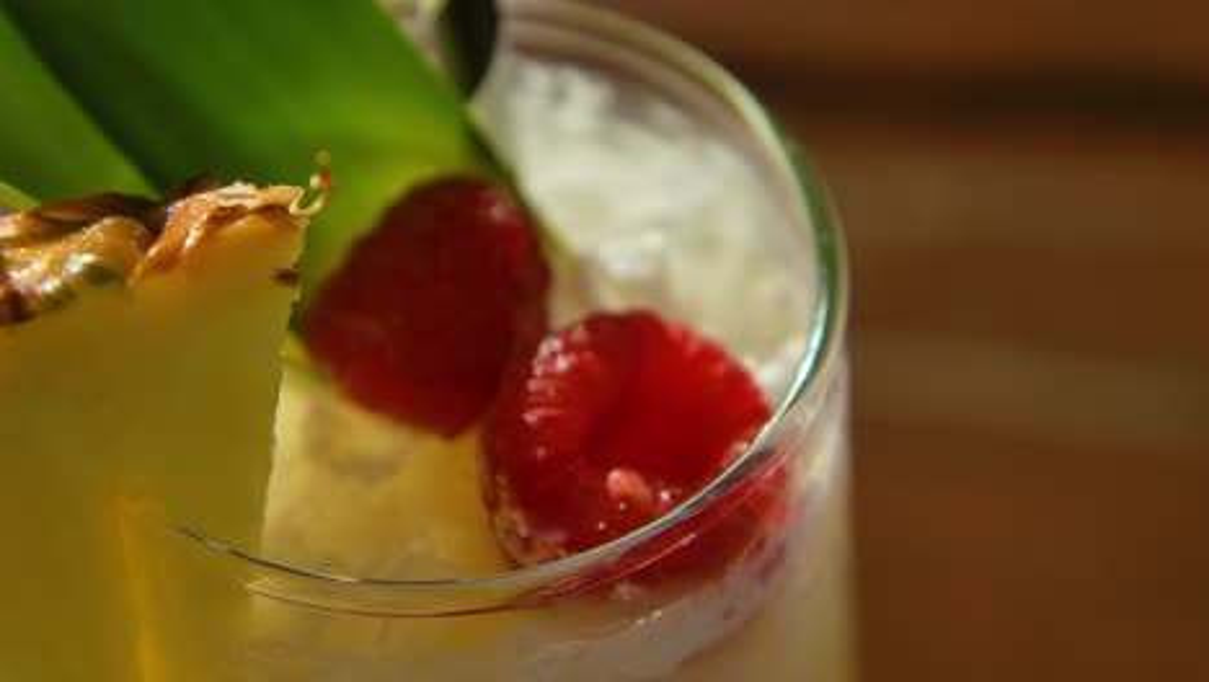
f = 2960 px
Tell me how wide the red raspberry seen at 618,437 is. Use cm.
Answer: 2.0 cm
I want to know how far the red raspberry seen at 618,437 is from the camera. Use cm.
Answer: 20.9 cm.
